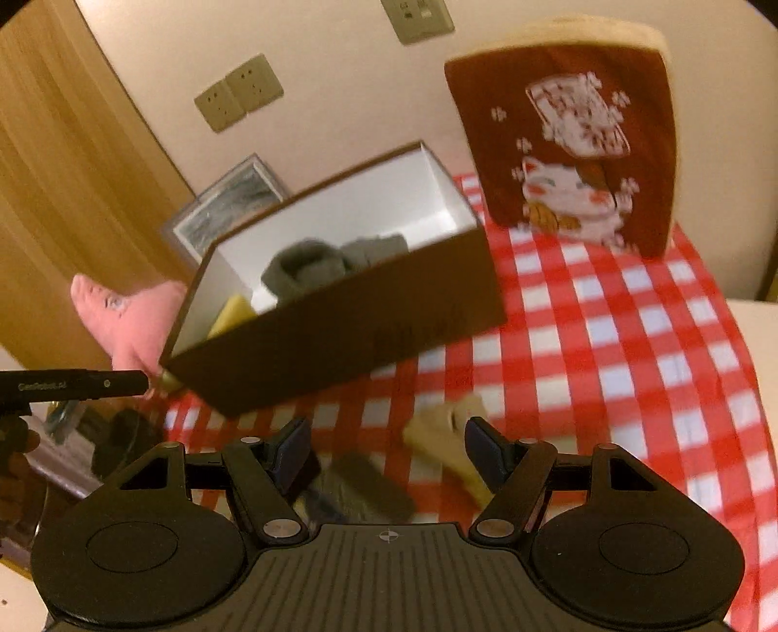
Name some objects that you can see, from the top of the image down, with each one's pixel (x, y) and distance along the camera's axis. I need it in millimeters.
beige wall socket: [255, 84]; 483 mm
beige wall socket: [217, 104]; 511 mm
silver picture frame: [250, 188]; 580 mm
gray cloth: [305, 266]; 398 mm
brown cardboard box: [446, 289]; 299 mm
yellow object: [237, 310]; 429 mm
pink plush toy: [134, 329]; 412 mm
yellow object: [436, 432]; 277 mm

